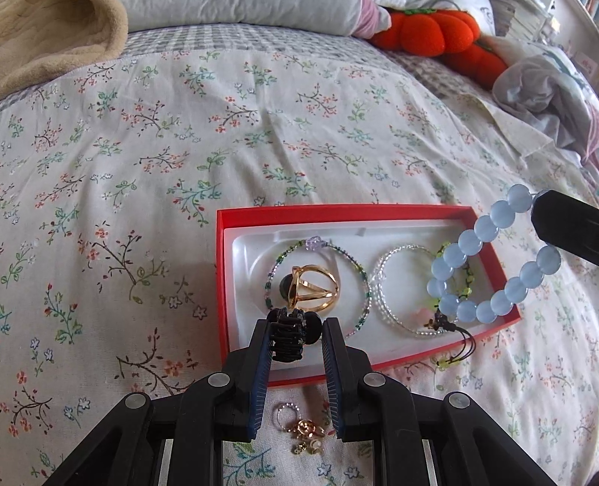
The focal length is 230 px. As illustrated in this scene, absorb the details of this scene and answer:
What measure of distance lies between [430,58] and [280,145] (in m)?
0.651

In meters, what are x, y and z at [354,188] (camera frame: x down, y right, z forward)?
(-0.057, 0.049, 0.240)

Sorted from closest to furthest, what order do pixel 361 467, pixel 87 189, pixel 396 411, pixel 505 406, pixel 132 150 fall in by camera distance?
pixel 396 411
pixel 361 467
pixel 505 406
pixel 87 189
pixel 132 150

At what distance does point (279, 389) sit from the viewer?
15.0cm

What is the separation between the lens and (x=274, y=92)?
0.309m

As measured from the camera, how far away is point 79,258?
0.518ft

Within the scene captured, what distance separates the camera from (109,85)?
0.246m

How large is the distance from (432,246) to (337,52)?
0.412 m

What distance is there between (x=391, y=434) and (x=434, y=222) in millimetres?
158

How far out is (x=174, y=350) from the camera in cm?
14.8

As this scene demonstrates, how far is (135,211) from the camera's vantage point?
0.193 meters

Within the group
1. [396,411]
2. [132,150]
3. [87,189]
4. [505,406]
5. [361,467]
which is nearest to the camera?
[396,411]

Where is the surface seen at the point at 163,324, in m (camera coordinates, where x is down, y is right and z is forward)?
(0.046, -0.086, 0.155)

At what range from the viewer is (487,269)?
0.528 feet

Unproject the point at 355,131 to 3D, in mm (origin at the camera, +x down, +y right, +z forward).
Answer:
(-154, 71, 322)

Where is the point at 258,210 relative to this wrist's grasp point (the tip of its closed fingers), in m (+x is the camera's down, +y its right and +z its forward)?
(-0.057, -0.022, 0.016)

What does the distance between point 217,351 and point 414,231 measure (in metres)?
0.148

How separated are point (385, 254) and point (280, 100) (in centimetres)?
25.5

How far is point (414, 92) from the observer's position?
37.0 centimetres

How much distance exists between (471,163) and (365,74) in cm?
20.8

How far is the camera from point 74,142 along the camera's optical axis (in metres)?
0.236

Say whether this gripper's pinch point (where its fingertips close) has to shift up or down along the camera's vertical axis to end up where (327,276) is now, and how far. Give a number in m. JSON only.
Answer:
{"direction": "up", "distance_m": 0.021}

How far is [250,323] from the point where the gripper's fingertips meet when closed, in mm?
25

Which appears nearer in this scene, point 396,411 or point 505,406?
point 396,411

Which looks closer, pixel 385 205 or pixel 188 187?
pixel 385 205

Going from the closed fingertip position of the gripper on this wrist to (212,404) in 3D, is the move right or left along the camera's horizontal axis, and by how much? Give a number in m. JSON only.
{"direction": "left", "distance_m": 0.024}

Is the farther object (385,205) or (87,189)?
(87,189)
